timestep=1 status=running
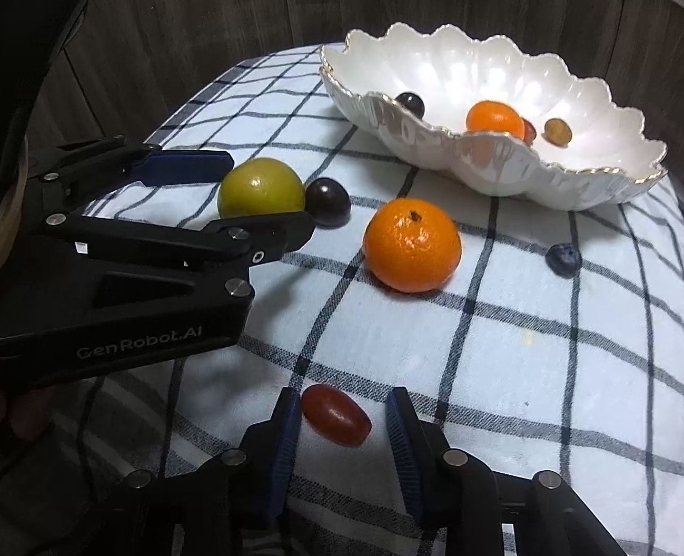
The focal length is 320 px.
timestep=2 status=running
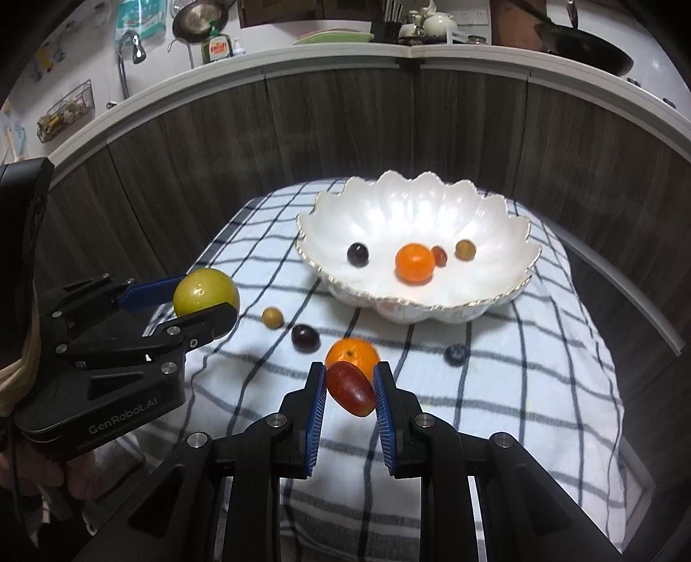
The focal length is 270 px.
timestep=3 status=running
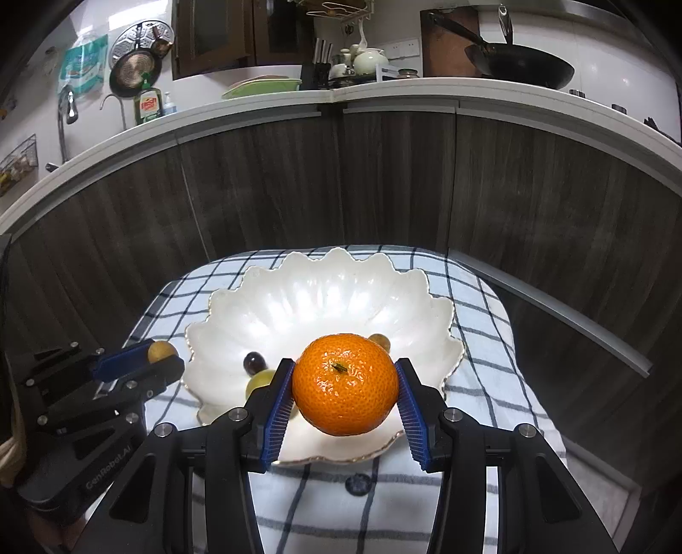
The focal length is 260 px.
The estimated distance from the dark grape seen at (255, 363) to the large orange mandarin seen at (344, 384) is 20.0cm.
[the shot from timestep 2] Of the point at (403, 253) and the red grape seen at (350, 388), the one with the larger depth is the point at (403, 253).
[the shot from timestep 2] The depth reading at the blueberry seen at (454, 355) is 22.2cm.
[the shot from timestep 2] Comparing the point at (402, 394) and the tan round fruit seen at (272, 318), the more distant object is the tan round fruit seen at (272, 318).
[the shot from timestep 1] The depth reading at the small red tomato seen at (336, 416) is 11.3cm.
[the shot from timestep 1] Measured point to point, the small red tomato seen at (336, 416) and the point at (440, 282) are 7.5cm apart.
